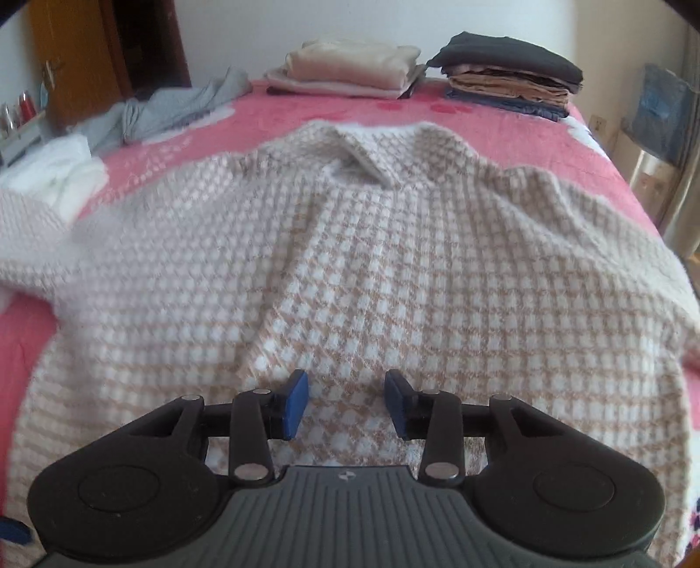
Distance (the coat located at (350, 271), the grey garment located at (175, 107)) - 0.607 m
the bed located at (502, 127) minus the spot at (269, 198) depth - 0.132 m
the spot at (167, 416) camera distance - 0.075 m
